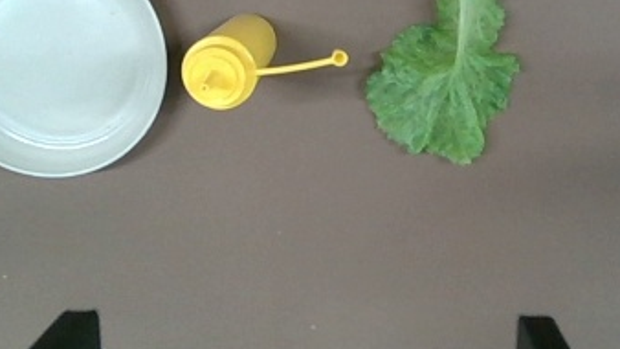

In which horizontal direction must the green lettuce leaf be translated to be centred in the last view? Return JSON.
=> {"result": "left"}
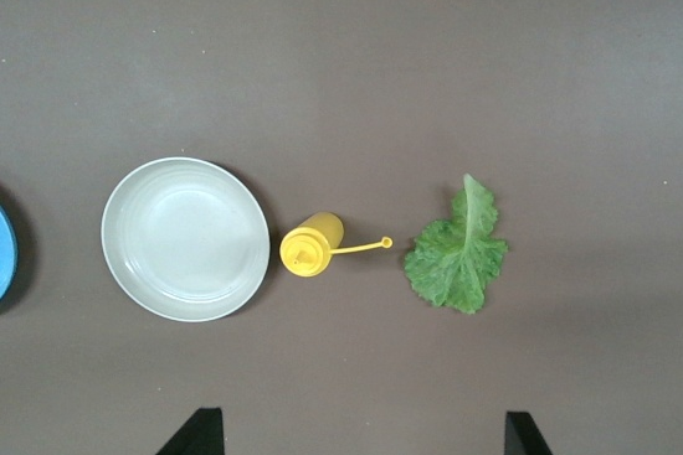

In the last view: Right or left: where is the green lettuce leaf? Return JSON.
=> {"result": "right"}
